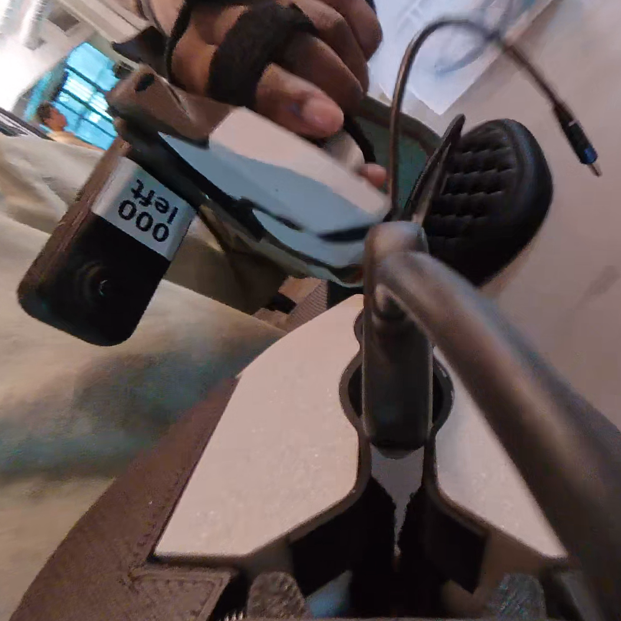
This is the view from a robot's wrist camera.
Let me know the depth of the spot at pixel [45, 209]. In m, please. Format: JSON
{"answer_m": 0.365}
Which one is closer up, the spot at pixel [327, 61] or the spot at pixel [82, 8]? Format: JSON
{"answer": "spot at pixel [327, 61]"}
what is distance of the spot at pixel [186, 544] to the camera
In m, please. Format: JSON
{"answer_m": 0.068}
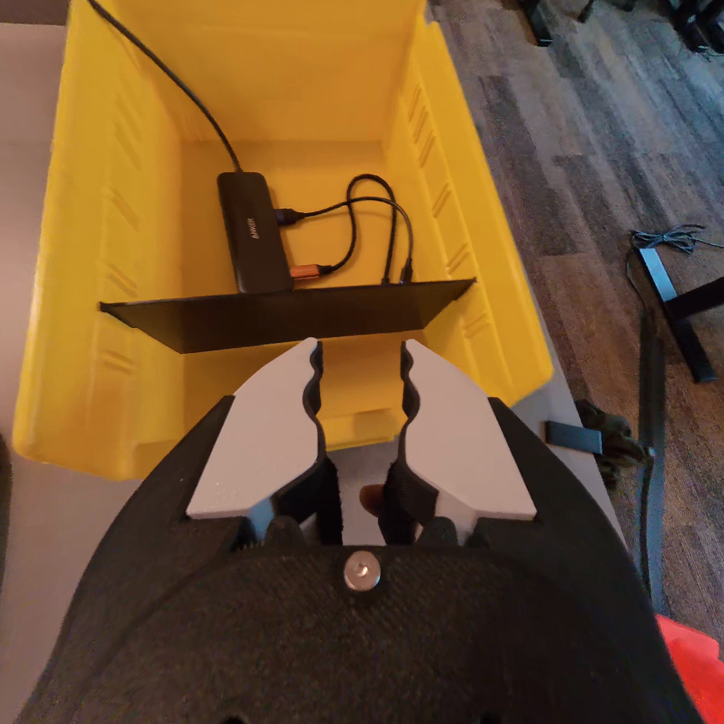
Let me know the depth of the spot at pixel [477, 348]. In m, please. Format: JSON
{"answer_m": 0.186}
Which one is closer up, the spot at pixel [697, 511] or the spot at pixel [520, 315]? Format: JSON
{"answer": "spot at pixel [520, 315]"}
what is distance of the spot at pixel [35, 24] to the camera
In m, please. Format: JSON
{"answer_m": 0.286}
